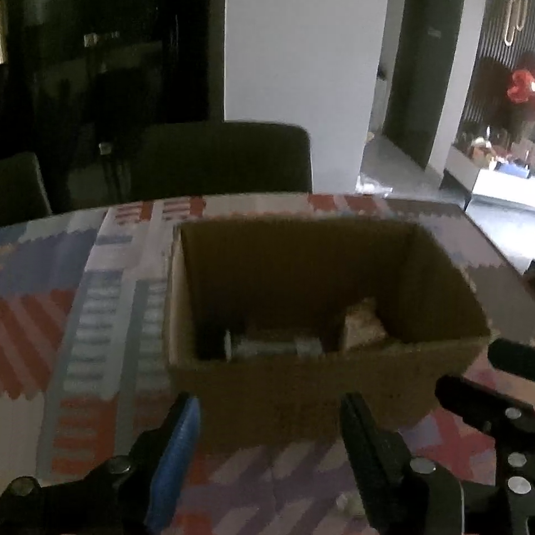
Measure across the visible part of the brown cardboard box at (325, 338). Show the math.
Real size ≈ 19.4 cm
Edge pixels: (312, 219), (337, 434)
Size in pixels = √((337 - 312)² + (434 - 219)²) = 216 px
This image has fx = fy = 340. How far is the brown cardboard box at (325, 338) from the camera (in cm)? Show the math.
Depth = focal length × real size / size in pixels = 340 × 19.4 / 216 = 30.5 cm
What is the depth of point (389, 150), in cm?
280.5
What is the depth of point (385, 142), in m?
2.952
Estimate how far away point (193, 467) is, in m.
0.290
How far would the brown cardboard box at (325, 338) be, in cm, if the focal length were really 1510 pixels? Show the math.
Depth = focal length × real size / size in pixels = 1510 × 19.4 / 216 = 135.6 cm
